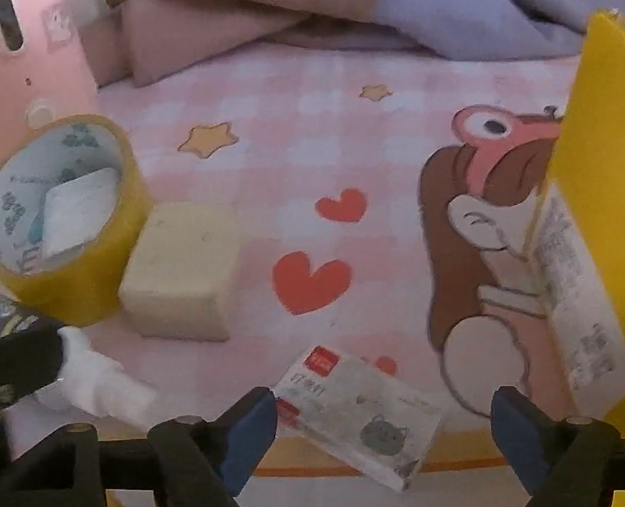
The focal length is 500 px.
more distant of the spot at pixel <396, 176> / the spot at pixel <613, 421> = spot at pixel <396, 176>
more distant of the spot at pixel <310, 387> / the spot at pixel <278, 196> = spot at pixel <278, 196>
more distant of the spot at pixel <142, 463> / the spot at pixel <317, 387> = spot at pixel <317, 387>
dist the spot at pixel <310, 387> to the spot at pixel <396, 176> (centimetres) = 13.3
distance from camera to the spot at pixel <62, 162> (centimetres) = 23.5
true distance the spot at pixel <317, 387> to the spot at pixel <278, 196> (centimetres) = 11.6
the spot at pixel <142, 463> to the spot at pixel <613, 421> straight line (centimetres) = 13.5
